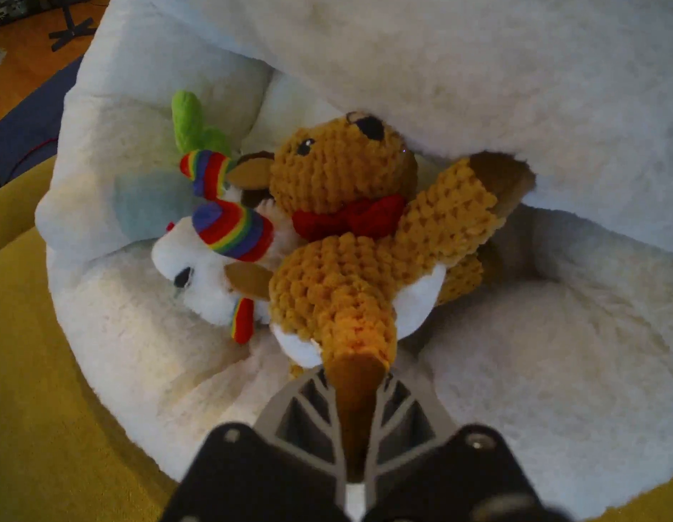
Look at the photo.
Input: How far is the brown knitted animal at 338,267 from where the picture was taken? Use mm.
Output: That's 128 millimeters.
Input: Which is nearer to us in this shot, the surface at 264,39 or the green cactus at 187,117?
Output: Looks like the surface at 264,39.
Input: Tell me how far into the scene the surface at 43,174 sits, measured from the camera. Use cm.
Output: I'd say 47.5 centimeters.
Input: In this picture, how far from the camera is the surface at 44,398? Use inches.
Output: Around 10.3 inches.
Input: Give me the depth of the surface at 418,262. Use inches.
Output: Roughly 5.2 inches.
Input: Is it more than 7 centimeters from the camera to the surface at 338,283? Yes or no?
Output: Yes
